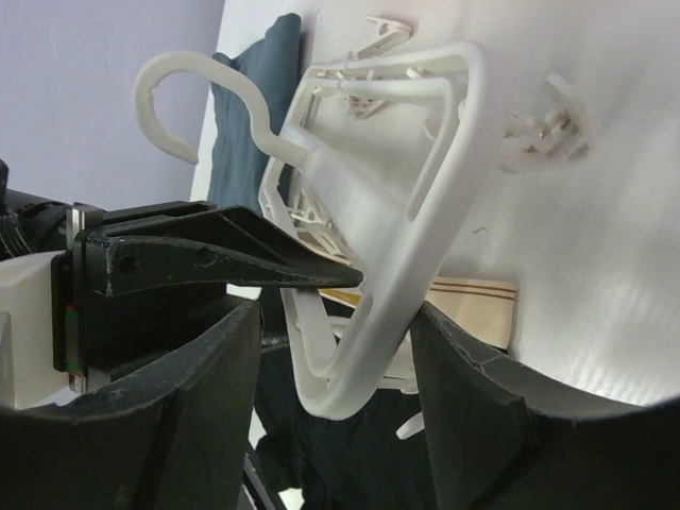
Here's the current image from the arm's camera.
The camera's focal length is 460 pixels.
**How much distance separates the camera from the surface at x=472, y=459? Answer in inches.**
About 3 inches.

**Could you estimate how far the surface at x=514, y=307 is from the camera? Answer in inches.**
Approximately 10 inches.

**Estimate depth: the surface at x=78, y=72. Answer in inches.**
Roughly 28 inches.

**How far into the scene is the surface at x=646, y=285, counting from the camera? Answer in inches.**
Somewhere near 8 inches.

**What depth does the camera see the surface at x=239, y=437 at? Answer in inches.**
Estimated at 5 inches.

**which one is more distant the surface at x=7, y=151 or the surface at x=595, y=115**
Probably the surface at x=7, y=151.

